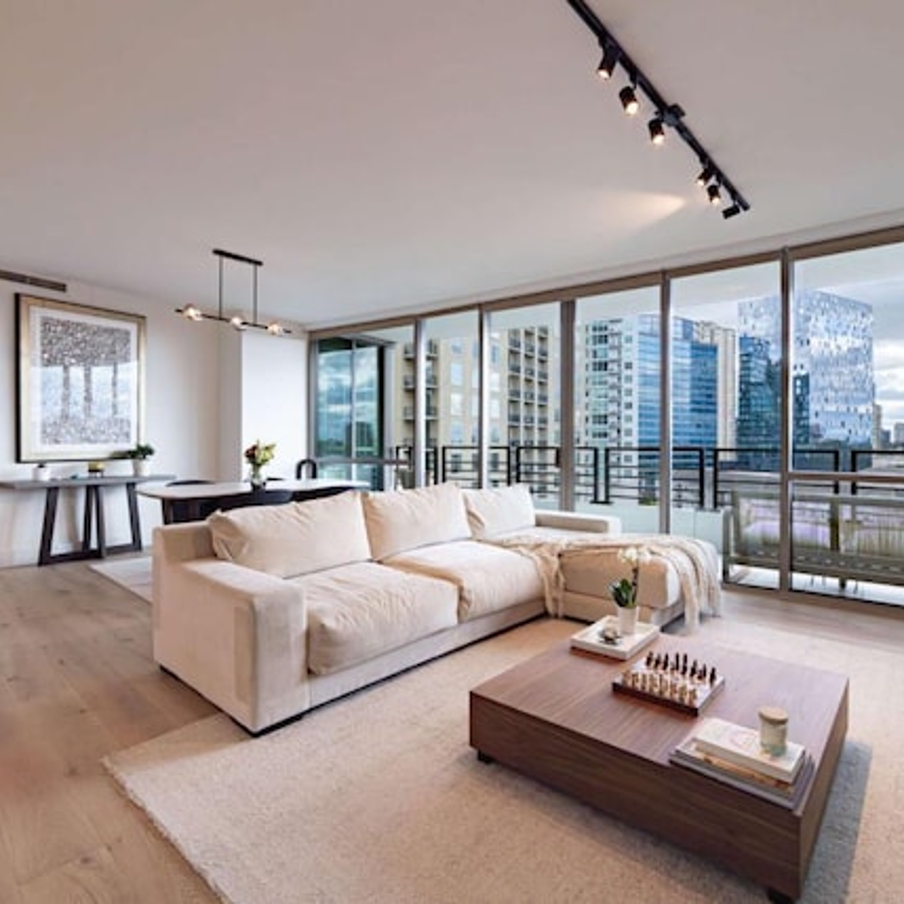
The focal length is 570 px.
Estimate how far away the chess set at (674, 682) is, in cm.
191.9
